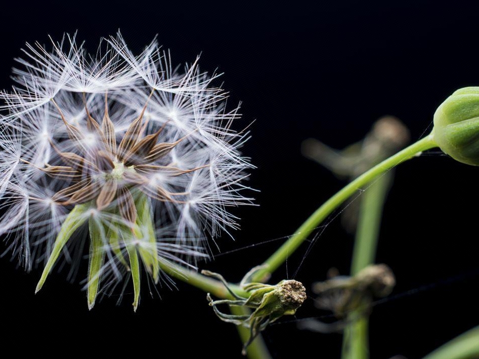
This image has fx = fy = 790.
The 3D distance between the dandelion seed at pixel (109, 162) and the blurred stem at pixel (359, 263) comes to 29 mm.
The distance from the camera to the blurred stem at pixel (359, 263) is 71 mm.
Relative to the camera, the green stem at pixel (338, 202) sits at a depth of 54 mm.
